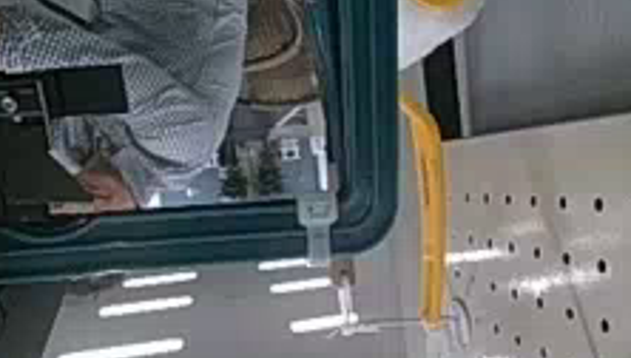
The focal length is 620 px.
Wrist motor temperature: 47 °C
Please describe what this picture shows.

The picture shows a person in a finely checked shirt within a dark green rounded frame, with a curved yellow object, a pale panel dotted with dark holes and bright strips of light nearby.

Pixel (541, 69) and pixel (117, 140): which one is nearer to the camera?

pixel (541, 69)

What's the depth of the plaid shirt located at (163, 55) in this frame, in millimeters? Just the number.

1216

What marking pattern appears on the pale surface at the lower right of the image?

Rows of dark dots or holes

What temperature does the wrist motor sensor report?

47 °C

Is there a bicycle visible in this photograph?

No, there is not.

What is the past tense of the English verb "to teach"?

Taught

